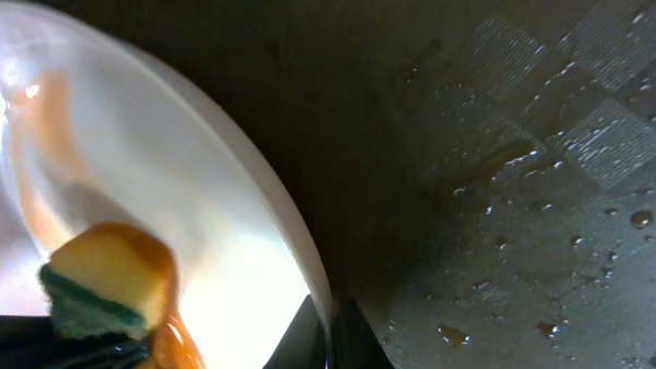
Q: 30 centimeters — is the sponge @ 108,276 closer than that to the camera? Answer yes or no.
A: yes
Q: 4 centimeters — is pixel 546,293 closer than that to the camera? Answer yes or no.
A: no
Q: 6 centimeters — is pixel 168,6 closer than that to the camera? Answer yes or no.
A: no
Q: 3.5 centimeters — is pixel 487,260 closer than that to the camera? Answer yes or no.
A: no
